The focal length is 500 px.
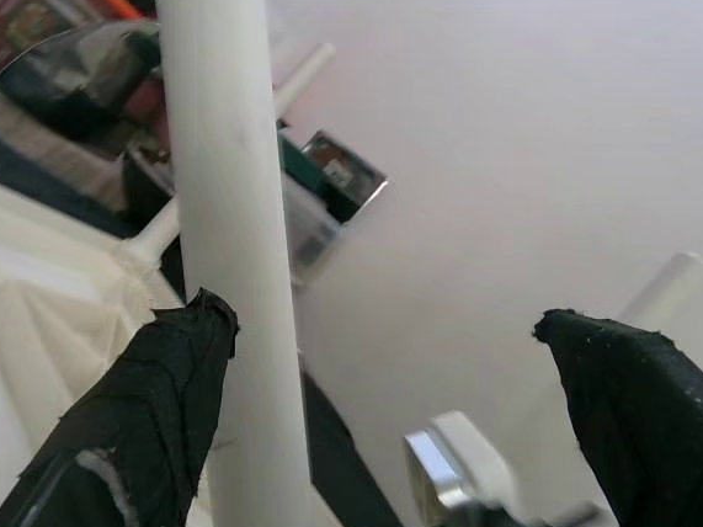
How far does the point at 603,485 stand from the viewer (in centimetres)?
8.1

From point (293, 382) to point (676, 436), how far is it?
0.07 meters

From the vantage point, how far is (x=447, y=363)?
78.4 centimetres

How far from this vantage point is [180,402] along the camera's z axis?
73mm

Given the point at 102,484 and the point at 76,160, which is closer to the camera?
the point at 102,484

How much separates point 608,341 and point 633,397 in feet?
0.03

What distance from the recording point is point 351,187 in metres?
1.06

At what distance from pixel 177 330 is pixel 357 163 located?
102.6 centimetres

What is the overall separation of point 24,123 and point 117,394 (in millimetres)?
1064

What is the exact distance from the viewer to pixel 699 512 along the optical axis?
63 millimetres

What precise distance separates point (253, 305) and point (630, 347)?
0.07m

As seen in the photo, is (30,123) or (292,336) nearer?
(292,336)

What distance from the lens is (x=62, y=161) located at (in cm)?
97.1

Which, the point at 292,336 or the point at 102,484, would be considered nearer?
the point at 102,484

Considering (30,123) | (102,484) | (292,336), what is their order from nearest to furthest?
(102,484), (292,336), (30,123)

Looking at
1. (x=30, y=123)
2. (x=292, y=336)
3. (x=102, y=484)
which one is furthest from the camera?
(x=30, y=123)

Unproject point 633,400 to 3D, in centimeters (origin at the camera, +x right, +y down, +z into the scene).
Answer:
(4.3, 2.1, 7.5)

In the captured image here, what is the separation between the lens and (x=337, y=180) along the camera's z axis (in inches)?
42.99

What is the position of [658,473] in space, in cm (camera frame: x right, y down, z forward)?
(4.3, 3.0, 7.0)

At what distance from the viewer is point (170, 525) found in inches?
2.79

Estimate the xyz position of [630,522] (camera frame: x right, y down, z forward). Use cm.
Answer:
(4.2, 3.9, 7.5)

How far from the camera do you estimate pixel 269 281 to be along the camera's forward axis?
0.11m

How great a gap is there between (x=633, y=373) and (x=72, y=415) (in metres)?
0.08
